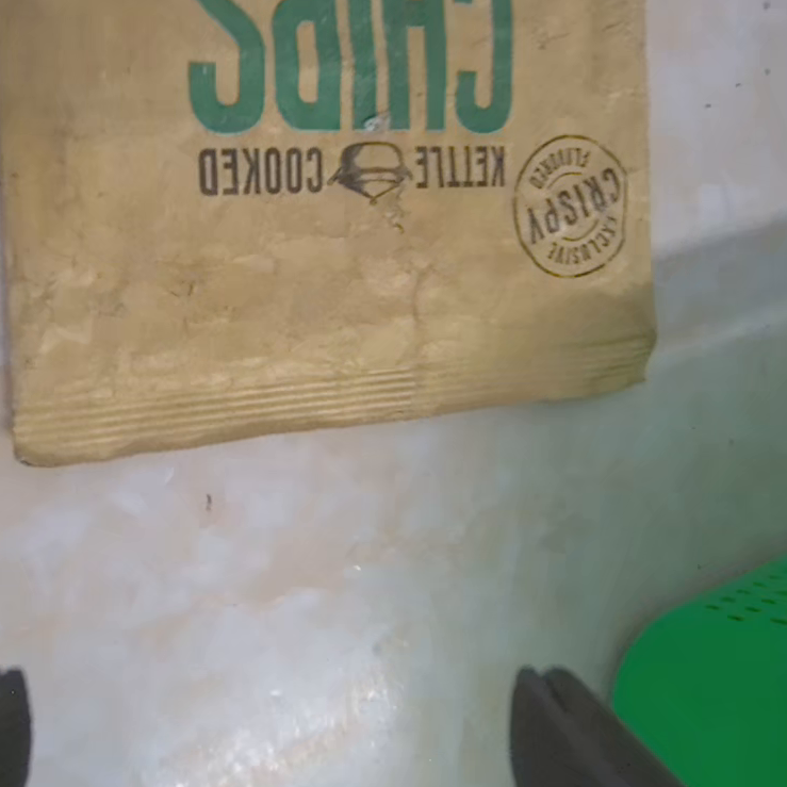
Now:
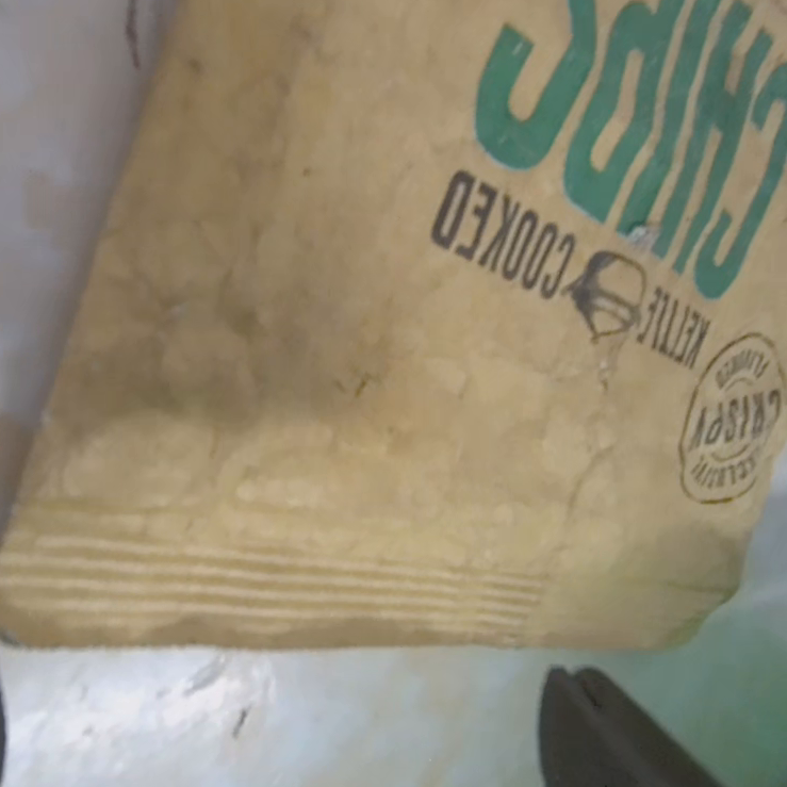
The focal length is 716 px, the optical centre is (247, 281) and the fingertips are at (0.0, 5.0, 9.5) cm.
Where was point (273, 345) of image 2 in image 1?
[120, 287]
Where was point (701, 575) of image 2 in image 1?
[603, 331]
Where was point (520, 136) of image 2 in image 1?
[236, 113]
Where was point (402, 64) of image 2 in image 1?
[131, 116]
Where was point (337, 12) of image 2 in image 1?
[76, 114]
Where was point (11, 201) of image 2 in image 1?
out of view
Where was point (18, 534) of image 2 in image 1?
[20, 418]
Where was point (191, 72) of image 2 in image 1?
[13, 179]
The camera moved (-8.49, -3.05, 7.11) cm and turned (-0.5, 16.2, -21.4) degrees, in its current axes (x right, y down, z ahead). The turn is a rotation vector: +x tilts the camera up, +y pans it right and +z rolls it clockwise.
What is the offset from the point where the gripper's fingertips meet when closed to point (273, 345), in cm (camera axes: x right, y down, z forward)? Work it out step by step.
Same point in image 1: (120, 287)
Lens distortion: small
Corrected for the turn = (120, 287) rotated by (0.5, -16.2, 21.4) degrees = (-92, 190)
Disparity in x = -92 - 273 = -365 px
Pixels from centre = -92 - 247 = -339 px
Depth = (focal length × move right - pixels from centre × move ahead) / disparity = (716 × (-8.49) - (-339) × 7.11) / (-365) = (-6078.84 - (-2410.29)) / (-365) = -3668.55 / (-365) = 10.1 cm
Right of the camera = (x - centre x) × depth / focal length = (273 - 247) × 10.1 / 716 = 0.4 cm
Down from the camera = (y - centre y) × depth / focal length = (345 - 281) × 10.1 / 716 = 0.9 cm
Offset = (right, down, depth) - fingertips = (0.4, 0.9, 10.1) - (0.0, 5.0, 9.5) = (0.4, -4.1, 0.6) cm
If I closed now, would that point be between the fingertips? no
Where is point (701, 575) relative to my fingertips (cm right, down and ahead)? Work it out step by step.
Same point in image 1: (603, 331)
Lens distortion: small
Corrected for the turn = (603, 331) rotated by (0.5, -16.2, 21.4) degrees = (344, 401)
Disparity in x = 344 - 701 = -357 px
Pixels from centre = 344 - 247 = 97 px
Depth = (focal length × move right - pixels from centre × move ahead) / disparity = (716 × (-8.49) - 97 × 7.11) / (-357) = (-6078.84 - 689.67) / (-357) = -6768.51 / (-357) = 19.0 cm
Right of the camera ≈ 12.0 cm
Down from the camera ≈ 7.3 cm
Offset = (right, down, depth) - fingertips = (12.0, 7.3, 19.0) - (0.0, 5.0, 9.5) = (12.0, 2.3, 9.5) cm
If I closed now, would that point be between the fingertips? no
